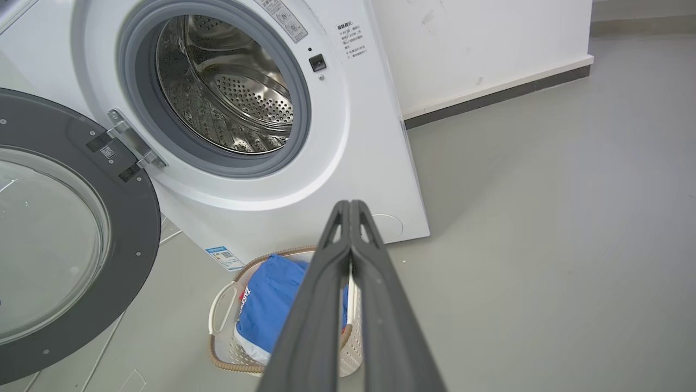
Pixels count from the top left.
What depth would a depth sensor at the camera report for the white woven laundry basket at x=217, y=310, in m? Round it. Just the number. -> 0.56
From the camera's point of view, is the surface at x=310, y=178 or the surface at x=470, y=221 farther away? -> surface at x=470, y=221
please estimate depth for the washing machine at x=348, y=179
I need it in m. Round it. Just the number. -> 0.56
